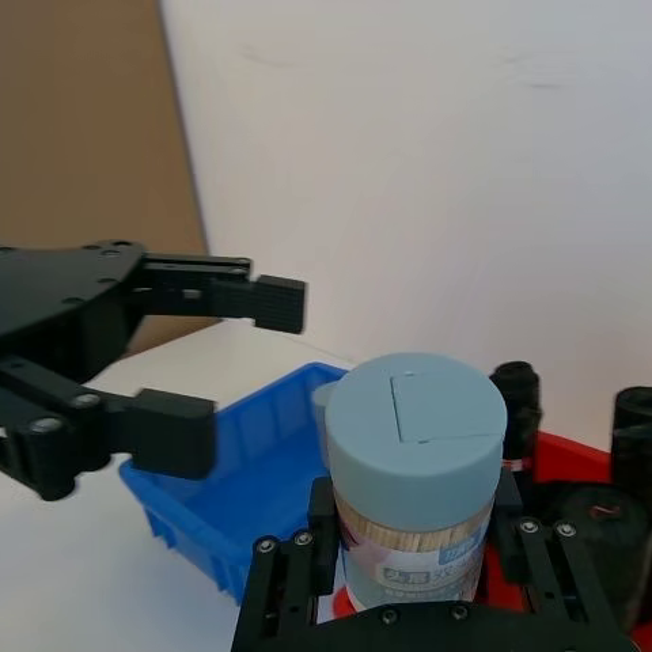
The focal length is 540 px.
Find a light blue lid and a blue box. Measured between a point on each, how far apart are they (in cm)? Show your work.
Light blue lid: pixel (416, 420), depth ≈ 13.0 cm
Blue box: pixel (253, 496), depth ≈ 51.3 cm
Offset across the image ≈ 20.2 cm
Depth offset = 51.3 - 13.0 = 38.3 cm
Total distance = √(offset across the image² + depth offset²) = √(20.2² + 38.3²) = 43.3 cm
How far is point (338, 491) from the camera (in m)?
0.134
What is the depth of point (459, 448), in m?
0.123
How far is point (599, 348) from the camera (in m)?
0.515
